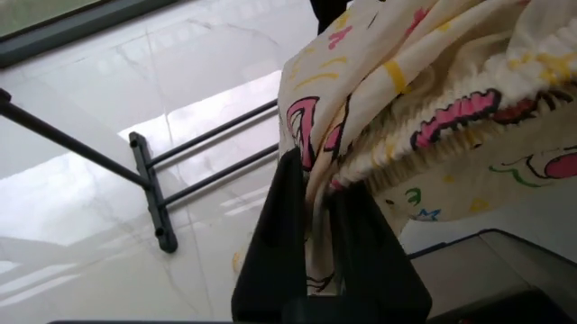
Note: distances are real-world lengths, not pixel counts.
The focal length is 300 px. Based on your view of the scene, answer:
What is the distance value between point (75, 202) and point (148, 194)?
0.247m

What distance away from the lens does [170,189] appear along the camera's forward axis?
0.834 m

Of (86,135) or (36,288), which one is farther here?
(86,135)

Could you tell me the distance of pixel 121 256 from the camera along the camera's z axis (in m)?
0.769

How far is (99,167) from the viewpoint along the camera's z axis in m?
0.885

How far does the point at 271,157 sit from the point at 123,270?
1.609 feet

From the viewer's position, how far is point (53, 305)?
2.431 ft

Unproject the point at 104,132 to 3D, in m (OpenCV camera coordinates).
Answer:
(-0.584, -0.094, 0.934)

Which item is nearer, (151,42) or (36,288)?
(36,288)

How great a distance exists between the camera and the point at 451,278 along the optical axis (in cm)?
45.9

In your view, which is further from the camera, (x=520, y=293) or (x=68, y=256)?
(x=68, y=256)

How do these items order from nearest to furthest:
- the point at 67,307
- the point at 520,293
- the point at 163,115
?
1. the point at 520,293
2. the point at 67,307
3. the point at 163,115

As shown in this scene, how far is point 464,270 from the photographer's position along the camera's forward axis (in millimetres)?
461

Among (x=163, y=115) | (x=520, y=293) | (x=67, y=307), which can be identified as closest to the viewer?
(x=520, y=293)

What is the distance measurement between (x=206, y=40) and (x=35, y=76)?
0.638m

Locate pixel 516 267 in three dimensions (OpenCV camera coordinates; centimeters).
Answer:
(36.0, 16.7, 45.5)

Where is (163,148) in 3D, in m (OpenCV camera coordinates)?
(-0.372, -0.039, 0.888)

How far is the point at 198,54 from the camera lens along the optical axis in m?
1.010

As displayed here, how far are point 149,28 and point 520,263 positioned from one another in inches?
49.73

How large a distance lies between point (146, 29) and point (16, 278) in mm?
887

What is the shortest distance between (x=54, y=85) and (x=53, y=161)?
0.311m

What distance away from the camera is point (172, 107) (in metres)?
0.940

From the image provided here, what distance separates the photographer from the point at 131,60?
103.4 cm
